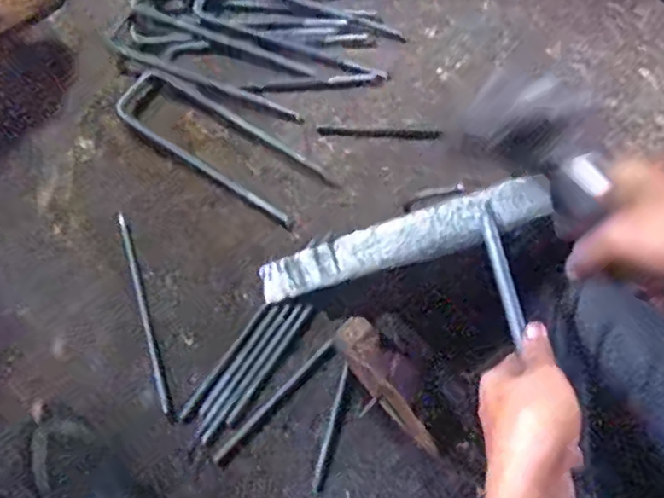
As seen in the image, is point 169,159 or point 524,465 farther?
point 169,159

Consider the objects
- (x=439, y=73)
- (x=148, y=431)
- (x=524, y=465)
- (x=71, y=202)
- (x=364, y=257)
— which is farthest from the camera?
(x=439, y=73)

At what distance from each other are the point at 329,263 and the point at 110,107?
0.646m

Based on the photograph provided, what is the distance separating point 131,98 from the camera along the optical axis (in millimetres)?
942

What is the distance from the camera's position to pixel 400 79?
0.981 m

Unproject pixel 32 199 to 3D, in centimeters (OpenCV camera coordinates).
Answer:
(-45.8, -7.6, 88.9)

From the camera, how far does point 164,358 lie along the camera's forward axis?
2.580 feet

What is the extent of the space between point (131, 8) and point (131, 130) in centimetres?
22.2

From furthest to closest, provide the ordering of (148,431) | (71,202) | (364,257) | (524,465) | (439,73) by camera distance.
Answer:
(439,73) → (71,202) → (148,431) → (364,257) → (524,465)

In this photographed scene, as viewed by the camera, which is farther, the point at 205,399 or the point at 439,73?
the point at 439,73

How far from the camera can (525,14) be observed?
1.052 meters

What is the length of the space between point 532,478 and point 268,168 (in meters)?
0.654

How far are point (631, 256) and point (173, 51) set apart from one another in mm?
849

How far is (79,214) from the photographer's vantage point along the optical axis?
0.875 meters

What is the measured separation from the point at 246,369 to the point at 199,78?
481 millimetres

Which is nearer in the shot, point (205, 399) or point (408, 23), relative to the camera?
point (205, 399)

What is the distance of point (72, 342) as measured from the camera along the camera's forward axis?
0.760 meters

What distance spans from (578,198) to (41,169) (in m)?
0.839

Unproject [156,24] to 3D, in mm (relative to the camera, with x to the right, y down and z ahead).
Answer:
(-299, -384, 991)

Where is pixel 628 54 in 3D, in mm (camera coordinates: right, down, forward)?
(514, -338, 1006)

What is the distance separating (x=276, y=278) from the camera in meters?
0.491

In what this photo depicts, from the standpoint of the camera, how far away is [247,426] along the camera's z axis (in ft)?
2.501

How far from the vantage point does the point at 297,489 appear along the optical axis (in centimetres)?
72.4
